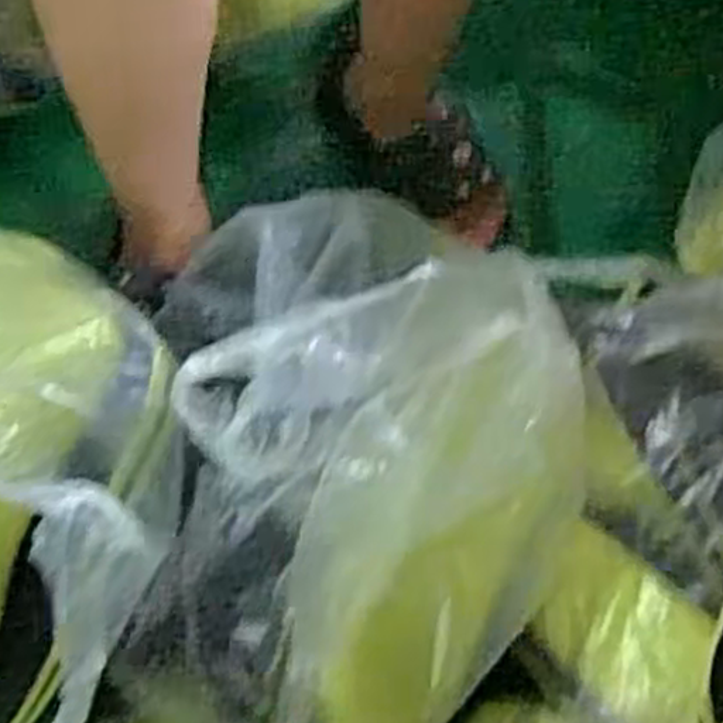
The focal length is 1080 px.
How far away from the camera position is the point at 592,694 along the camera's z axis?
0.630 m

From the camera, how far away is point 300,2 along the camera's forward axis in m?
0.919

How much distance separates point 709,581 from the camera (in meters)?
0.630

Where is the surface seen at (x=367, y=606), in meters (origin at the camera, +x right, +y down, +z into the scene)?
(0.002, 0.124, 0.571)

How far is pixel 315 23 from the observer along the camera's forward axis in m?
0.928

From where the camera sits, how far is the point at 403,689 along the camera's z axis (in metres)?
0.589

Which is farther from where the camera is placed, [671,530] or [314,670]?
[671,530]

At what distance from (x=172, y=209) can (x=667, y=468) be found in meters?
0.354

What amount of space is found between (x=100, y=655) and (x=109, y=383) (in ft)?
0.515

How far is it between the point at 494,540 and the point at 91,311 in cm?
26.3

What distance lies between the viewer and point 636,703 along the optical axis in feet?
2.022

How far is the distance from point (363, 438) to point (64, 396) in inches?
7.06

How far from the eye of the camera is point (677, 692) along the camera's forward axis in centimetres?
61.0

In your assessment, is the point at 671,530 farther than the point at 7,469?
Yes

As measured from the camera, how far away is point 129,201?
734mm

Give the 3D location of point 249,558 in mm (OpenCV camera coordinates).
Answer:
(-64, 109, 613)

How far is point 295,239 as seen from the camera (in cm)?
66.0

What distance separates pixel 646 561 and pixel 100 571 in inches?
11.72

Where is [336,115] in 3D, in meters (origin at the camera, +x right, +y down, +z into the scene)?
(-0.022, -0.221, 0.964)

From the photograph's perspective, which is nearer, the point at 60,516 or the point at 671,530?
the point at 60,516

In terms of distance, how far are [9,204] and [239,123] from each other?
242mm
